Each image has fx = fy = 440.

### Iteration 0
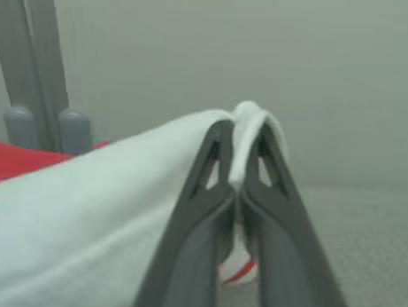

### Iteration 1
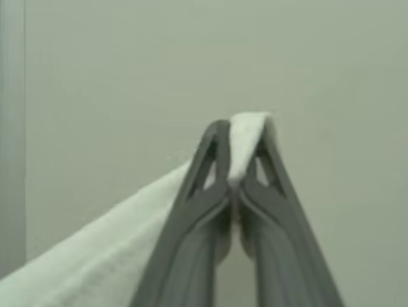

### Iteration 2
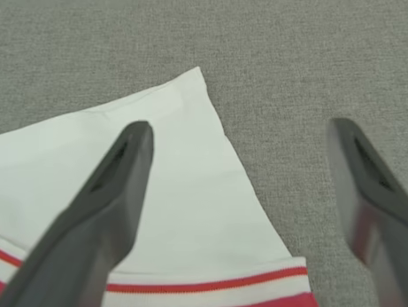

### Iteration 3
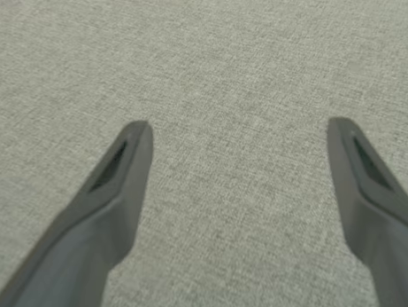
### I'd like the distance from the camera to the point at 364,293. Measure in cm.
14.2 centimeters

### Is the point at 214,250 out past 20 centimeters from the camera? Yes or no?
no

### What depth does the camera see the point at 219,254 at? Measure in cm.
15.6 centimeters

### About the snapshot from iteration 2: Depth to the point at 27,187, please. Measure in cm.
22.7 centimeters

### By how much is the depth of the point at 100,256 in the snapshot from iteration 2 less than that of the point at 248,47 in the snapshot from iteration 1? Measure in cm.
42.0 centimeters

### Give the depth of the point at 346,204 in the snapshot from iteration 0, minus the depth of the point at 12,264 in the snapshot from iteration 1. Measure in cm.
-20.9 centimeters

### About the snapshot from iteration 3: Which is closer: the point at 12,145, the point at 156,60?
the point at 12,145

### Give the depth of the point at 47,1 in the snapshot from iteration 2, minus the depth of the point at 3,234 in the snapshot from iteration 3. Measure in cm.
12.0 centimeters

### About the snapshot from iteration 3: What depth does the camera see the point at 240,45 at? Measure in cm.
23.1 centimeters

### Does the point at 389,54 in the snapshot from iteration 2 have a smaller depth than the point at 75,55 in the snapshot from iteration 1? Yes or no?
yes

